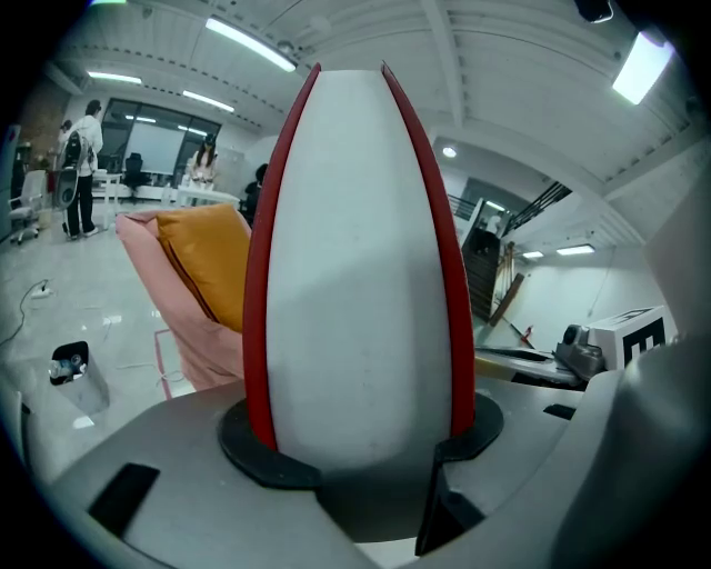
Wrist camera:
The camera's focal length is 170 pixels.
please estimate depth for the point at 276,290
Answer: The distance between the lens and the point at 276,290 is 6 cm.
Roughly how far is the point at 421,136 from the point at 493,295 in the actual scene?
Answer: The point at 493,295 lies at a distance from the point at 421,136 of about 508 cm.
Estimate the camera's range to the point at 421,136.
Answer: The point at 421,136 lies at roughly 8 cm from the camera.
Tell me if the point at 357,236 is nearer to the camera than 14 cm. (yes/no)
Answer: yes
